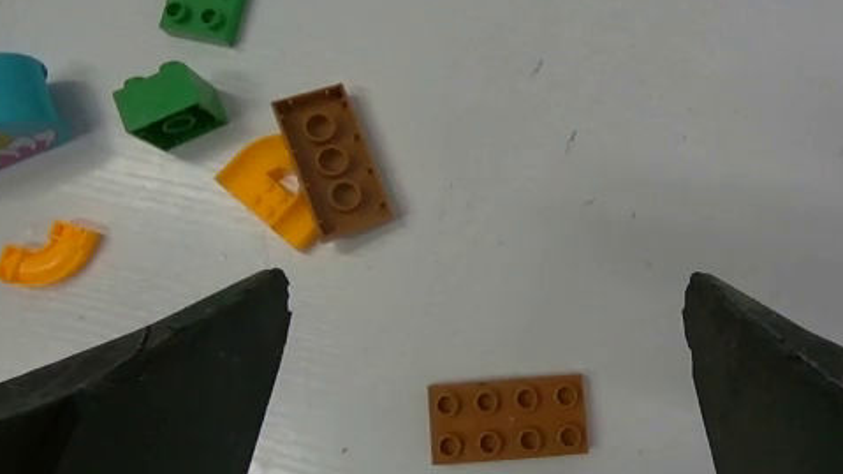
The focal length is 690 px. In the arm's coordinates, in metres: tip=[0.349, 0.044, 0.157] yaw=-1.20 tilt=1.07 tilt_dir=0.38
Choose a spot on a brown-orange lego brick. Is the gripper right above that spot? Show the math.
Brown-orange lego brick: at (527, 416)
Where the gripper would land: (505, 313)
Offset right in the picture ≈ 0.008 m
Offset up in the picture ≈ -0.042 m
Picture right, in the arm's axes = (cos(yaw), sin(yaw)) = (cos(-1.20), sin(-1.20)) = (0.362, -0.932)
Picture up, in the arm's axes = (-sin(yaw), cos(yaw)) = (0.932, 0.362)
Move = offset right × picture right + offset up × picture up = 0.008 × (0.362, -0.932) + (-0.042) × (0.932, 0.362) = (-0.036, -0.023) m
New position = tip + move = (0.349, 0.044) + (-0.036, -0.023) = (0.313, 0.021) m
Length of the move = √((-0.036)² + (-0.023)²) = 0.043 m
Lined up (within 0.02 m)? 0.043 ≥ 0.02, so no
